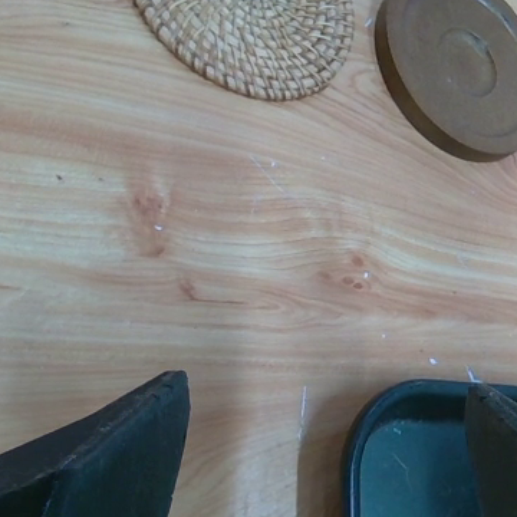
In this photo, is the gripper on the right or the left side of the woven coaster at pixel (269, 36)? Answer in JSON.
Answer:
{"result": "right"}
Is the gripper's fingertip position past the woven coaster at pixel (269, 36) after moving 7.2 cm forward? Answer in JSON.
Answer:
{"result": false}
